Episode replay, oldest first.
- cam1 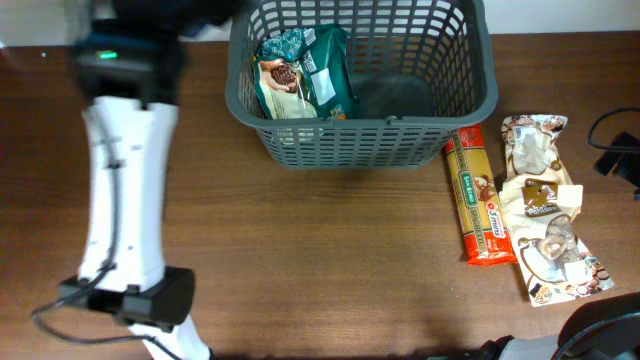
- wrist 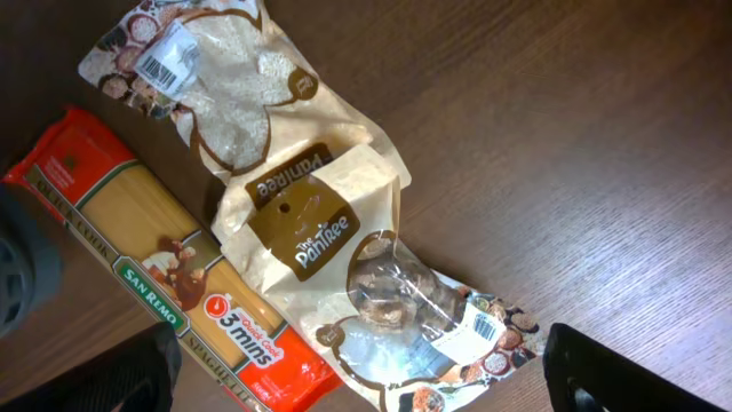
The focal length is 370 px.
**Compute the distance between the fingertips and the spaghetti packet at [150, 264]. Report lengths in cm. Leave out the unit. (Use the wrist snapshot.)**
26

